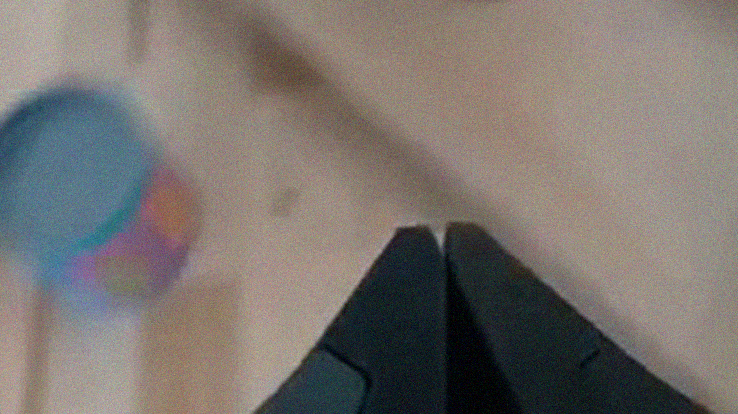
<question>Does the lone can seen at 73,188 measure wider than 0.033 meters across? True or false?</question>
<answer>True.</answer>
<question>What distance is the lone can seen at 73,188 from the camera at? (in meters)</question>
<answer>0.311 meters.</answer>
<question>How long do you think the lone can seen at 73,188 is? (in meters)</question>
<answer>0.083 meters.</answer>
